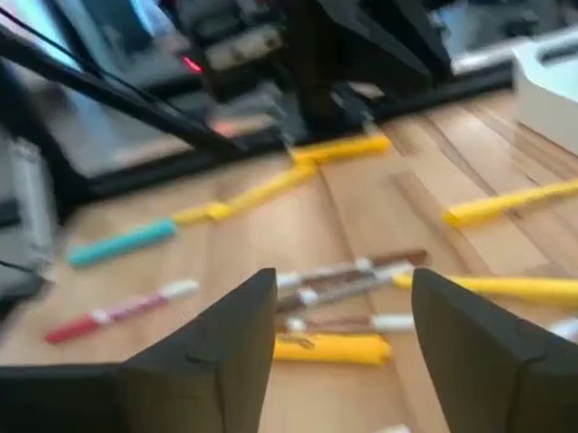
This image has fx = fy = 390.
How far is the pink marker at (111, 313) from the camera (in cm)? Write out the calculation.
Physical size ~ 13.2 cm
Edge pixels: (46, 338), (195, 282)
Size in pixels = sqrt((195 - 46)**2 + (338 - 282)**2) = 159 px
Distance = focal length * physical size / size in pixels = 390 * 13.2 / 159 = 32.4 cm
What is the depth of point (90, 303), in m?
0.368
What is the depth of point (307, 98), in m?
0.509
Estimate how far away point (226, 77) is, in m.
0.214
